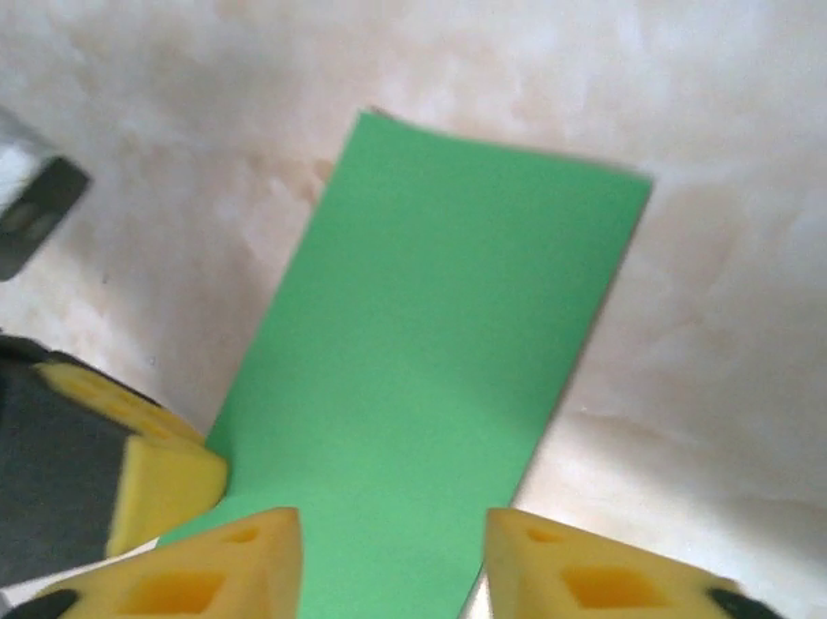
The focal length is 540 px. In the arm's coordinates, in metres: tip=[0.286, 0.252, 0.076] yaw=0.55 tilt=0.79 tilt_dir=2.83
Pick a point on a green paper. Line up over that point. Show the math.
Green paper: pixel (451, 341)
Where the gripper would land: (523, 484)
Error right in the image ≈ -0.022 m
Error up in the image ≈ 0.041 m
Image right, in the arm's axes = (cos(yaw), sin(yaw)) = (cos(0.55), sin(0.55)) = (0.853, 0.523)
Image up, in the arm's axes = (-sin(yaw), cos(yaw)) = (-0.523, 0.853)
Move = error right × image right + error up × image up = -0.022 × (0.853, 0.523) + 0.041 × (-0.523, 0.853) = (-0.040, 0.023) m
Target = tip + move = (0.286, 0.252) + (-0.040, 0.023) = (0.246, 0.275) m
Length of the move = √((-0.040)² + 0.023²) = 0.046 m
Already lined up (within 0.02 m)? 0.046 ≥ 0.02, so no
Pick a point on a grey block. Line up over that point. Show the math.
Grey block: pixel (7, 205)
Where the gripper would land: (523, 484)
Error right in the image ≈ -0.103 m
Error up in the image ≈ 0.074 m
Image right, in the arm's axes = (cos(yaw), sin(yaw)) = (cos(0.55), sin(0.55)) = (0.853, 0.523)
Image up, in the arm's axes = (-sin(yaw), cos(yaw)) = (-0.523, 0.853)
Move = error right × image right + error up × image up = -0.103 × (0.853, 0.523) + 0.074 × (-0.523, 0.853) = (-0.127, 0.009) m
Target = tip + move = (0.286, 0.252) + (-0.127, 0.009) = (0.159, 0.261) m
Length of the move = √((-0.127)² + 0.009²) = 0.127 m
Already lined up (within 0.02 m)? 0.127 ≥ 0.02, so no
